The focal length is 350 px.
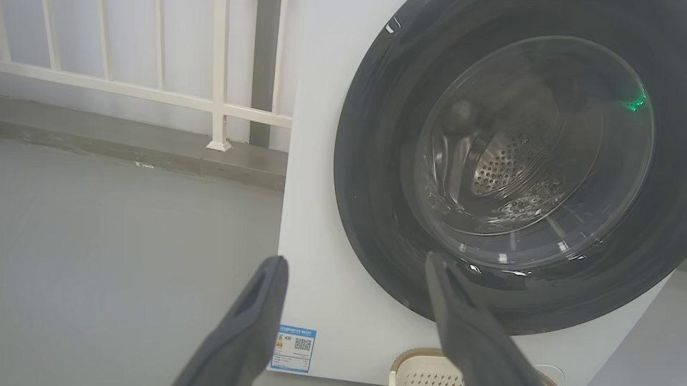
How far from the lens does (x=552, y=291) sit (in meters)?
0.456

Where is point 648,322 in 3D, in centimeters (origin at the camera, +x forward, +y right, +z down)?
(92.5, 86.3, 36.9)

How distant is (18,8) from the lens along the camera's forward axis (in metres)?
1.046

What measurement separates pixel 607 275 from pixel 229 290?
66.4 cm

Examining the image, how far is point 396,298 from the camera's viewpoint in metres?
0.465

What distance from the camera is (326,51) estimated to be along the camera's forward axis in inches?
14.62

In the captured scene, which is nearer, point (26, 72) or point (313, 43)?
point (313, 43)

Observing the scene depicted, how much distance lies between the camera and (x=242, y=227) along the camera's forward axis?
95.0 centimetres

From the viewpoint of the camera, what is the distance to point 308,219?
1.482 ft

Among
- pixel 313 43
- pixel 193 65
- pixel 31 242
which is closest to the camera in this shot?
pixel 313 43

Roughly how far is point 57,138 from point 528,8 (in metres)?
1.328

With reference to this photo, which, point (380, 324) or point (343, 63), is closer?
point (343, 63)

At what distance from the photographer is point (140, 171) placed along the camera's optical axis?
1.122 meters

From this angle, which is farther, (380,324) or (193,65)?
(193,65)

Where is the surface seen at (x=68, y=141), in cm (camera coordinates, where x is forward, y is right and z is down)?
(112.9, -85.3, -15.9)

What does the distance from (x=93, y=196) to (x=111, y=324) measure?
1.554 feet

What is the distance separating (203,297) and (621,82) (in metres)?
0.761

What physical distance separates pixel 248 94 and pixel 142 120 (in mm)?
411

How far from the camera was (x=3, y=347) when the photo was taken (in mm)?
554

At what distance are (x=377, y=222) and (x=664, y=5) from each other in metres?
0.358

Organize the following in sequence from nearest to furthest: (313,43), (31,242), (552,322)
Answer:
(313,43) → (552,322) → (31,242)

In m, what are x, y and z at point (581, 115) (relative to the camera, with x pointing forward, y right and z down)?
(0.412, 0.288, -0.095)

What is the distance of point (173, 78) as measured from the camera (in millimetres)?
1146
